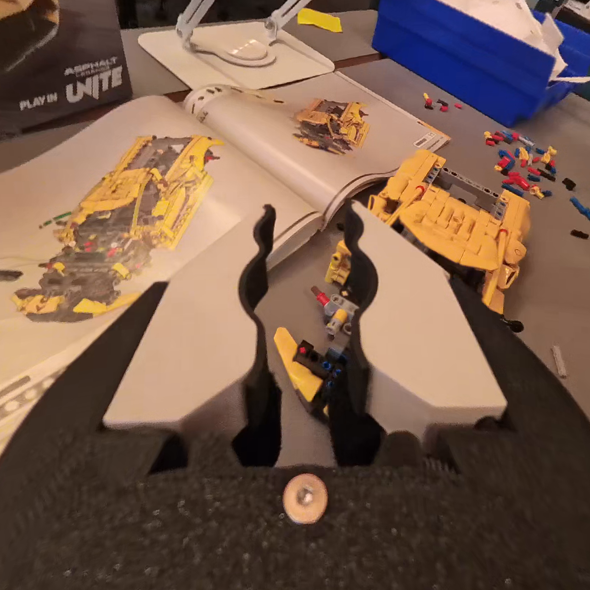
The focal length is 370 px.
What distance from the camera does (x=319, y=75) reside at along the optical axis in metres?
0.461

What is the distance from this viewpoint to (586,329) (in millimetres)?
297

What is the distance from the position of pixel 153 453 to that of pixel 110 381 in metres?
0.018

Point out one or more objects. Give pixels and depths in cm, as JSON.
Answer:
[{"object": "small yellow-and-black sub-assembly", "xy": [310, 363], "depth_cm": 21.7}, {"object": "grey table", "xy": [589, 301], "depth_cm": 31.6}, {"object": "open instruction booklet", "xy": [112, 229], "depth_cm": 26.3}]

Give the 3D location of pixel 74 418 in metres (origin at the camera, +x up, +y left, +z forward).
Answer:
(-0.020, 0.037, 0.069)

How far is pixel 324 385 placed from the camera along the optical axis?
216 millimetres

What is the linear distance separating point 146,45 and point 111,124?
0.692 ft

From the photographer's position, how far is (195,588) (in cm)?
4.8

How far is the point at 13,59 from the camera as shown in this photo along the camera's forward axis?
0.266 meters

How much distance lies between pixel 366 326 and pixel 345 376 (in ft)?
0.453

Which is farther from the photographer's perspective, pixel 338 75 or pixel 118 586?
pixel 338 75

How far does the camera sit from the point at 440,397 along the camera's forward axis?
6.9 cm

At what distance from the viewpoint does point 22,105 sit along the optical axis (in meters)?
0.292

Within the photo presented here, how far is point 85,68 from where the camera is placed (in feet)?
1.010

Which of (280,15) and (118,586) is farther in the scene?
(280,15)

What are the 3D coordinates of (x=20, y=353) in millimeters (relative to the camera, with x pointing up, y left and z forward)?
(-28, 146, 214)

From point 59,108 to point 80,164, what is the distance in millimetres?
80
